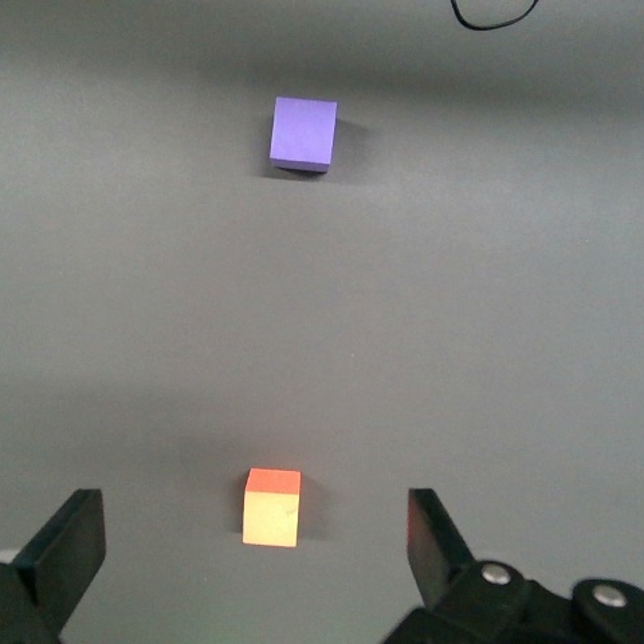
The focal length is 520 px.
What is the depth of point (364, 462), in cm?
62.1
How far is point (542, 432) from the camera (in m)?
0.60
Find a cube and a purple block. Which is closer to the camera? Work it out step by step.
Cube: pixel (271, 495), depth ≈ 57.3 cm
Purple block: pixel (305, 124), depth ≈ 51.4 cm
Compare the depths: 51.4 < 57.3
Closer: purple block
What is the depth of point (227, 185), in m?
0.58
